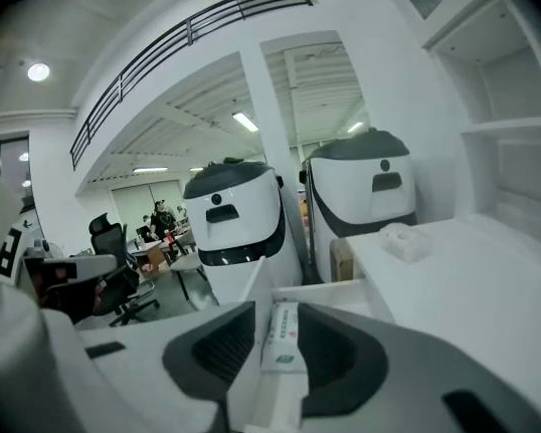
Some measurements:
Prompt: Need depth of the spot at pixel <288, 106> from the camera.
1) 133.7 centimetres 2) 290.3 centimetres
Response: 2

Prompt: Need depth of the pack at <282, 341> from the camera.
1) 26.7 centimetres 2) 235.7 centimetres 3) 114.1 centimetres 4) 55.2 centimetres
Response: 1

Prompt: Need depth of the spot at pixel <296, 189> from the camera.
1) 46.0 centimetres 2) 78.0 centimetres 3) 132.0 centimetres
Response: 3

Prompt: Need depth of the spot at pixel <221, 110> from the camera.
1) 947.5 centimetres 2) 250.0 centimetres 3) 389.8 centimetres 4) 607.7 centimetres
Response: 2

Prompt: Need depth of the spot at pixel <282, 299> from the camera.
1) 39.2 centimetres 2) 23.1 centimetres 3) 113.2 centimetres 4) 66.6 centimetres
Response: 1

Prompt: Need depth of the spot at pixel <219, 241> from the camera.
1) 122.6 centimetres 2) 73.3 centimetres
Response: 2

